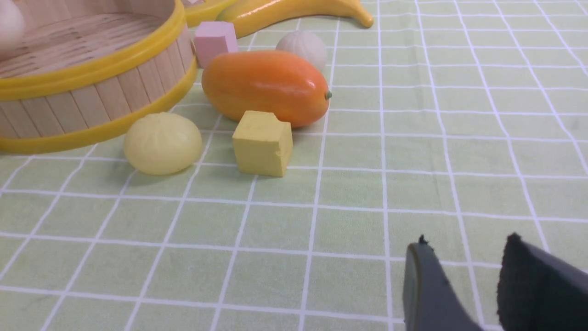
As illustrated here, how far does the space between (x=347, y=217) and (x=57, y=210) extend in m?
0.215

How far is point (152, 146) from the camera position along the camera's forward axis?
0.305 m

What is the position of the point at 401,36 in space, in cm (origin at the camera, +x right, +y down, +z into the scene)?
(10.3, -14.3, 43.7)

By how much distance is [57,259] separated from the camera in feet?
0.915

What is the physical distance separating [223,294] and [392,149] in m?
0.164

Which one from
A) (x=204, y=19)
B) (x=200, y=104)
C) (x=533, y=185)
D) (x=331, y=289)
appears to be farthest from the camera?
(x=204, y=19)

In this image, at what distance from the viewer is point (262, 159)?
30.4 centimetres

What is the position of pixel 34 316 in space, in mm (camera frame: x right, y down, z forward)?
(-161, 86, 250)

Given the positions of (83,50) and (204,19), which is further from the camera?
(204,19)

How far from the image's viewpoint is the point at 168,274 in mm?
262

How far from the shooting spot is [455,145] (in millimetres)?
316

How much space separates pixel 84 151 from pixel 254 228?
0.179 m

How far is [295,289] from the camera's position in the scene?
9.68 inches

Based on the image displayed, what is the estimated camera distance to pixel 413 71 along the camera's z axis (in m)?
0.393

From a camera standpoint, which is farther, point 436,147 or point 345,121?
point 345,121

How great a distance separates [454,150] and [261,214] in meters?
0.150

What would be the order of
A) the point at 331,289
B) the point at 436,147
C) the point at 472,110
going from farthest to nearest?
the point at 472,110, the point at 436,147, the point at 331,289

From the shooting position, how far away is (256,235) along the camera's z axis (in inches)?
10.86

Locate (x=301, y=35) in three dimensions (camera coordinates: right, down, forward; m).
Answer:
(-0.002, -0.127, 0.385)

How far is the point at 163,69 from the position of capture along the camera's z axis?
1.206 feet

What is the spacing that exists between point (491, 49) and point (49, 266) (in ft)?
1.347

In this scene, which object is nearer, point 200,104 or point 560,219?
point 560,219

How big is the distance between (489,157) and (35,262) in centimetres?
32.2
